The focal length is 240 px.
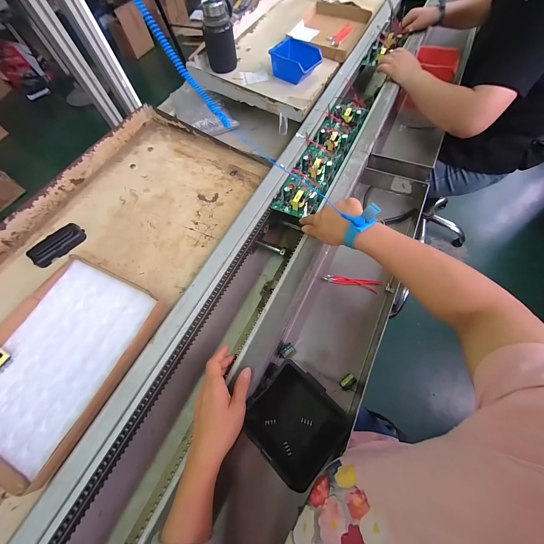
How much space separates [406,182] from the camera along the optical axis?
55.8cm

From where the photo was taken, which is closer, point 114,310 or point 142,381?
point 142,381

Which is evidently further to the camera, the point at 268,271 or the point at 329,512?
the point at 268,271

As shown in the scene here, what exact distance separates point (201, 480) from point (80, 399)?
0.252 m

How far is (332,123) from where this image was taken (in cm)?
64.6

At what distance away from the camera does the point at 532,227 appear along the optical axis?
127.6 centimetres

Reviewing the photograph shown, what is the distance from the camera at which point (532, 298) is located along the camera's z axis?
4.437 ft

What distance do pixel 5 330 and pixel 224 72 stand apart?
2.904 feet

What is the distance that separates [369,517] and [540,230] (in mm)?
1752

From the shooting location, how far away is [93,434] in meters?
0.365

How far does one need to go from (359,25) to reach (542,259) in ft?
4.750

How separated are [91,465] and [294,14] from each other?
143.8cm

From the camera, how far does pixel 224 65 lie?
2.477ft

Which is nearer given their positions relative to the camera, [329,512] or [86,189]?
[329,512]

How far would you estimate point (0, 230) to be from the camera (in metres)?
0.482

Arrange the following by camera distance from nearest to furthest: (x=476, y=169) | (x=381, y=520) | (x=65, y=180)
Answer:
1. (x=381, y=520)
2. (x=65, y=180)
3. (x=476, y=169)

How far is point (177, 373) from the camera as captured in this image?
486 millimetres

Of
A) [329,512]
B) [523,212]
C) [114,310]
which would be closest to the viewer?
[329,512]

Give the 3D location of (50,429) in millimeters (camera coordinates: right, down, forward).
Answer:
(-345, 245, 369)

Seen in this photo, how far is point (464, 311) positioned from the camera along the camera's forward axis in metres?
0.280

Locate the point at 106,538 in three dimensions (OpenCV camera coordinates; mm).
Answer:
(-281, 452, 403)

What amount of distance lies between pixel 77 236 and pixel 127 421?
39.4 cm

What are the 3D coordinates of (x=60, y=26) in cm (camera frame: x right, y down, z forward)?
(-56.5, -65.7, 63.3)
